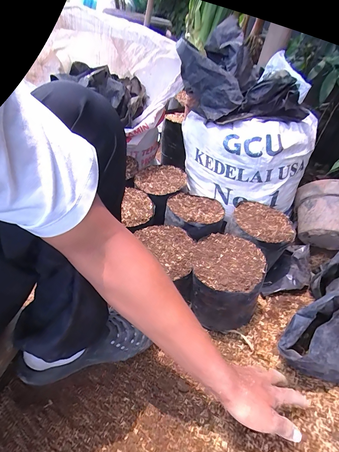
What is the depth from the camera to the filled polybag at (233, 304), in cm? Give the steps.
Edges: (190, 293), (259, 293)
Actual size across the view ≈ 15.6 cm
Size in the image = 259 - 190 = 69 px
Focal length ≈ 250 px
Distance = focal length · actual size / size in the image = 250 · 15.6 / 69 = 56.5 cm
